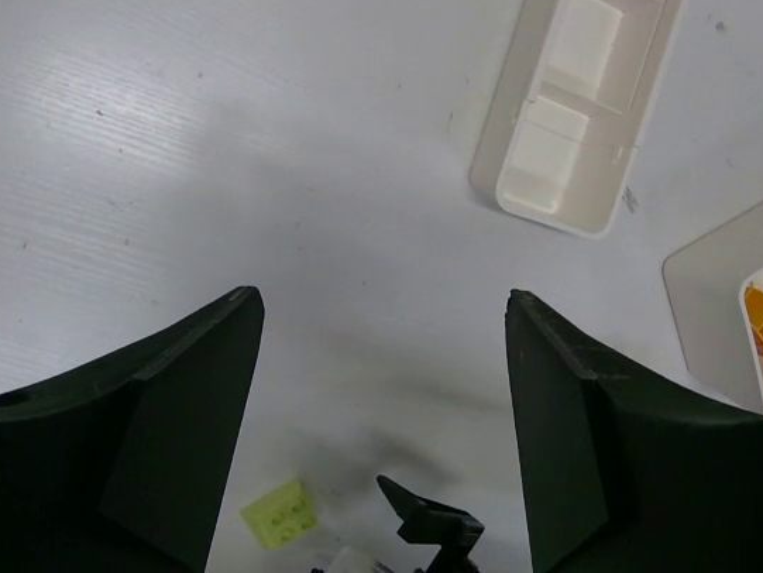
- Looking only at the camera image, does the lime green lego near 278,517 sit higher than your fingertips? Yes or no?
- no
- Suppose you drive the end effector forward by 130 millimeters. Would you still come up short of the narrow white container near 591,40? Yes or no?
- yes
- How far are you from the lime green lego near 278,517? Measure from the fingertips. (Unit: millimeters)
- ~318 millimeters
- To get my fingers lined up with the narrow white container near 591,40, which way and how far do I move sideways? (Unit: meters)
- right by 0.156 meters
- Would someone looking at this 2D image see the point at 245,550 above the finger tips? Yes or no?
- no
